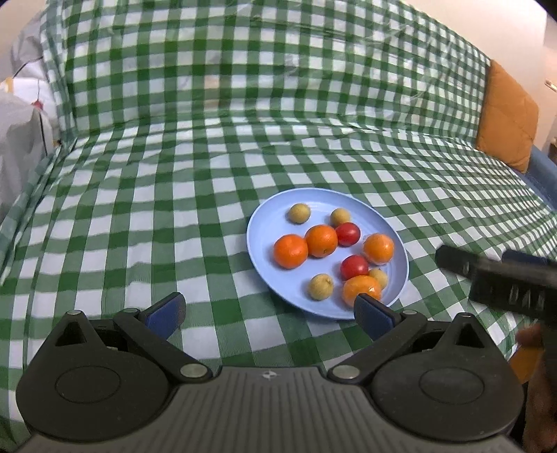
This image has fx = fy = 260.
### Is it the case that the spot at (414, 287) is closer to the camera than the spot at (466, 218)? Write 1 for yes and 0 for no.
1

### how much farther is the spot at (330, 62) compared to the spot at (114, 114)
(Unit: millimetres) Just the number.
79

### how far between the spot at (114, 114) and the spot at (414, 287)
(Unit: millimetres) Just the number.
647

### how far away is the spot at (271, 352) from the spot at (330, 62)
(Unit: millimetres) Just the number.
637

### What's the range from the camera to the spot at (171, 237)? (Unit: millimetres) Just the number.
305

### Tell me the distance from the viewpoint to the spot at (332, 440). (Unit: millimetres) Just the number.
38

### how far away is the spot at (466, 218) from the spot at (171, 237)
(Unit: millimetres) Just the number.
532

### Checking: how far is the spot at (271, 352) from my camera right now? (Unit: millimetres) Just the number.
218

